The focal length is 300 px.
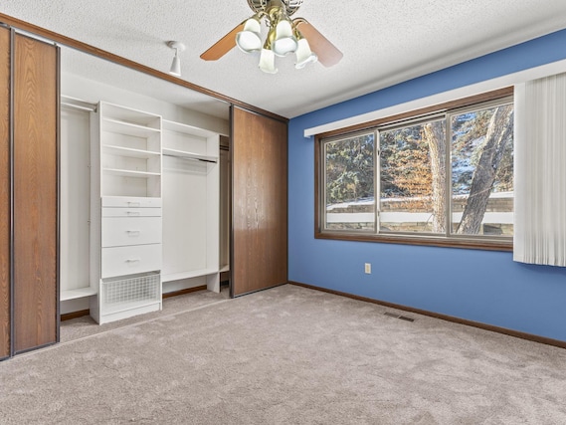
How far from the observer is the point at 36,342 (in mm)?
2338

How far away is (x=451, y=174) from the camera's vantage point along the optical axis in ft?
9.45

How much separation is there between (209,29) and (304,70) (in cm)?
97

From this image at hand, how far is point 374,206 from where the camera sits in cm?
355

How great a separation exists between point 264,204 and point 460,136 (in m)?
2.42

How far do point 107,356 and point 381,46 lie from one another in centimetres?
318

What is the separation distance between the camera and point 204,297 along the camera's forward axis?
380 cm

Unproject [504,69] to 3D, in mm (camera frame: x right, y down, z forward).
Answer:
(1868, -1205, 2491)

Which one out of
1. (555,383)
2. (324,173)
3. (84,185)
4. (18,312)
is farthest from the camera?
(324,173)

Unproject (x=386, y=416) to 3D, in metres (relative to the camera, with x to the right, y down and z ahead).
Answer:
(0.52, 1.03, 1.51)

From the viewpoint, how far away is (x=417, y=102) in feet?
9.73

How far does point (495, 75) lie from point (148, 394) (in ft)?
11.4

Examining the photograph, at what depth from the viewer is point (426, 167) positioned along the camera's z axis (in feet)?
10.2

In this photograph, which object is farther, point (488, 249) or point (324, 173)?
point (324, 173)

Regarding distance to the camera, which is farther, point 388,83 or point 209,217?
point 209,217

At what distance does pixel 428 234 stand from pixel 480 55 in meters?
1.69

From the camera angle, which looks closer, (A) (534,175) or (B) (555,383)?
(B) (555,383)

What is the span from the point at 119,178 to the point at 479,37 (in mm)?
3666

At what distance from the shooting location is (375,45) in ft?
8.17

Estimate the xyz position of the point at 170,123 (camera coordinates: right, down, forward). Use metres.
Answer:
(-1.28, -1.01, 3.52)

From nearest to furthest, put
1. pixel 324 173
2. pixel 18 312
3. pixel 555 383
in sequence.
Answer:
pixel 555 383
pixel 18 312
pixel 324 173

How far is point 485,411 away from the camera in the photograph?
1.53m

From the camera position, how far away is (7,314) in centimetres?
220
